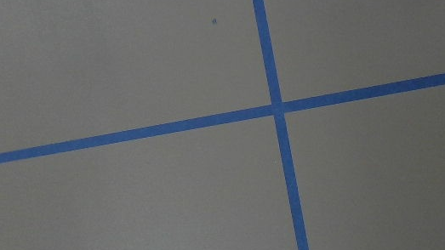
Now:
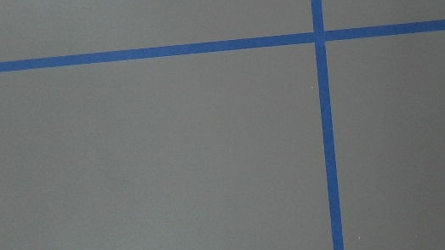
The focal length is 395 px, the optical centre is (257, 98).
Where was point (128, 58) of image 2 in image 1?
[89, 144]
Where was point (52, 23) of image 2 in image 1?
[11, 115]
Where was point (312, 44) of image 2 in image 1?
[271, 117]
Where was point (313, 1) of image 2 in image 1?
[268, 72]
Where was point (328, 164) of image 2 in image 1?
[299, 238]
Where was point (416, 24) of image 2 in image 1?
[378, 87]
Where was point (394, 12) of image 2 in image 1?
[353, 77]
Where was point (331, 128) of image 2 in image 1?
[298, 202]
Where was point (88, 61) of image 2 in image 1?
[50, 151]
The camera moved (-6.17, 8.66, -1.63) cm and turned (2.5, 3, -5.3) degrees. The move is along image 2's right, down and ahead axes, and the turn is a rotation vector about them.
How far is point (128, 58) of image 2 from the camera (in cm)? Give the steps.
Match in image 1: (89, 144)
Lens distortion: small
With the camera's turn undone = (89, 144) rotated by (-2.5, -3, 5.3) degrees = (59, 146)
Shift in y = 146 − 58 = 88 px
Pixels from centre = 146 − 98 = 48 px
Depth = (focal length × move down − pixels from centre × move ahead) ÷ shift = (395 × 8.66 − 48 × (-1.63)) ÷ 88 = (3420.7 − (-78.24)) ÷ 88 = 3498.94 ÷ 88 = 39.8 cm
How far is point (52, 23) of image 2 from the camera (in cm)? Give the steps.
Match in image 1: (11, 115)
Lens distortion: small
With the camera's turn undone = (11, 115) rotated by (-2.5, -3, 5.3) degrees = (-20, 109)
Shift in y = 109 − 23 = 86 px
Pixels from centre = 109 − 98 = 11 px
Depth = (focal length × move down − pixels from centre × move ahead) ÷ shift = (395 × 8.66 − 11 × (-1.63)) ÷ 86 = (3420.7 − (-17.93)) ÷ 86 = 3438.63 ÷ 86 = 40.0 cm
